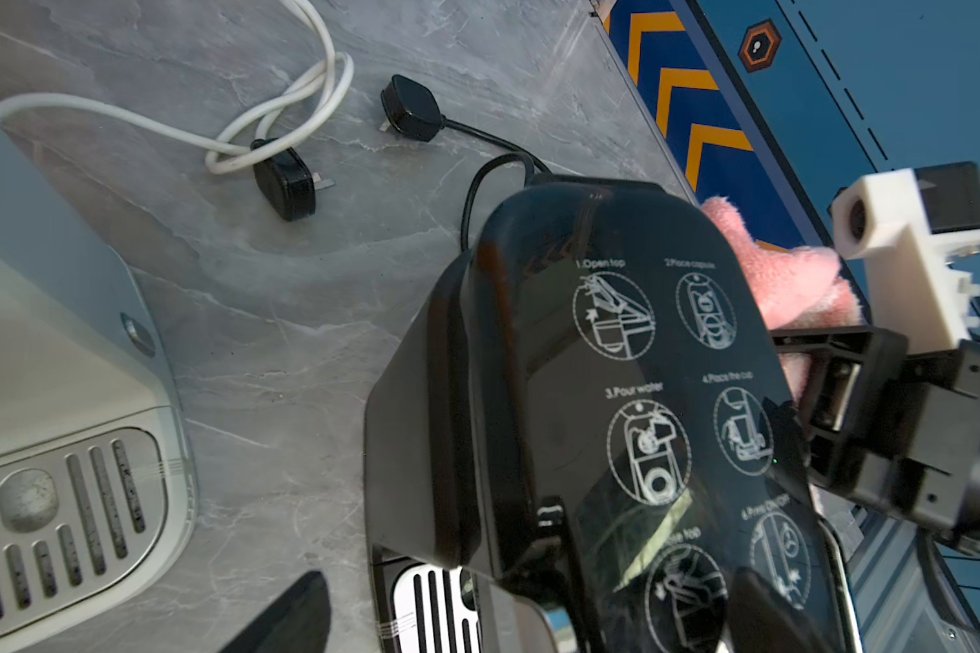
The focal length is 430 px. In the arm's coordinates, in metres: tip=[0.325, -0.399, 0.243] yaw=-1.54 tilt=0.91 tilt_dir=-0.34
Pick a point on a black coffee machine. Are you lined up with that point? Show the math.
Black coffee machine: at (585, 449)
Spot straight below the gripper: (531, 593)
Offset right in the image ~ 0.009 m
Offset up in the image ~ 0.028 m
Image right, in the arm's axes = (cos(yaw), sin(yaw)) = (cos(-1.54), sin(-1.54)) = (0.031, -1.000)
Image up, in the arm's axes = (-sin(yaw), cos(yaw)) = (1.000, 0.031)
Move = offset right * image right + offset up * image up = 0.009 * (0.031, -1.000) + 0.028 * (1.000, 0.031) = (0.028, -0.008) m
New position = tip + move = (0.325, -0.399) + (0.028, -0.008) = (0.353, -0.407) m
Length of the move = sqrt(0.028**2 + (-0.008)**2) = 0.029 m
Lined up (within 0.02 m)? 0.029 >= 0.02, so no
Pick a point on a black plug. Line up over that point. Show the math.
Black plug: at (283, 178)
Spot straight below the gripper: (531, 593)
Offset right in the image ~ -0.094 m
Offset up in the image ~ 0.212 m
Image right, in the arm's axes = (cos(yaw), sin(yaw)) = (cos(-1.54), sin(-1.54)) = (0.031, -1.000)
Image up, in the arm's axes = (-sin(yaw), cos(yaw)) = (1.000, 0.031)
Move = offset right * image right + offset up * image up = -0.094 * (0.031, -1.000) + 0.212 * (1.000, 0.031) = (0.209, 0.101) m
New position = tip + move = (0.325, -0.399) + (0.209, 0.101) = (0.534, -0.298) m
Length of the move = sqrt(0.209**2 + 0.101**2) = 0.232 m
Lined up before the move (within 0.02 m)? 0.232 >= 0.02, so no
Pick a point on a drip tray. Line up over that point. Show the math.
Drip tray: at (60, 520)
Spot straight below the gripper: (531, 593)
Offset right in the image ~ -0.158 m
Offset up in the image ~ 0.014 m
Image right, in the arm's axes = (cos(yaw), sin(yaw)) = (cos(-1.54), sin(-1.54)) = (0.031, -1.000)
Image up, in the arm's axes = (-sin(yaw), cos(yaw)) = (1.000, 0.031)
Move = offset right * image right + offset up * image up = -0.158 * (0.031, -1.000) + 0.014 * (1.000, 0.031) = (0.009, 0.158) m
New position = tip + move = (0.325, -0.399) + (0.009, 0.158) = (0.334, -0.241) m
Length of the move = sqrt(0.009**2 + 0.158**2) = 0.158 m
Lined up before the move (within 0.02 m)? 0.158 >= 0.02, so no
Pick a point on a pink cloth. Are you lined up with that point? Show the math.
Pink cloth: at (800, 294)
Spot straight below the gripper: (531, 593)
Offset right in the image ~ 0.128 m
Offset up in the image ~ 0.098 m
Image right, in the arm's axes = (cos(yaw), sin(yaw)) = (cos(-1.54), sin(-1.54)) = (0.031, -1.000)
Image up, in the arm's axes = (-sin(yaw), cos(yaw)) = (1.000, 0.031)
Move = offset right * image right + offset up * image up = 0.128 * (0.031, -1.000) + 0.098 * (1.000, 0.031) = (0.102, -0.125) m
New position = tip + move = (0.325, -0.399) + (0.102, -0.125) = (0.427, -0.524) m
Length of the move = sqrt(0.102**2 + (-0.125)**2) = 0.161 m
Lined up (within 0.02 m)? 0.161 >= 0.02, so no
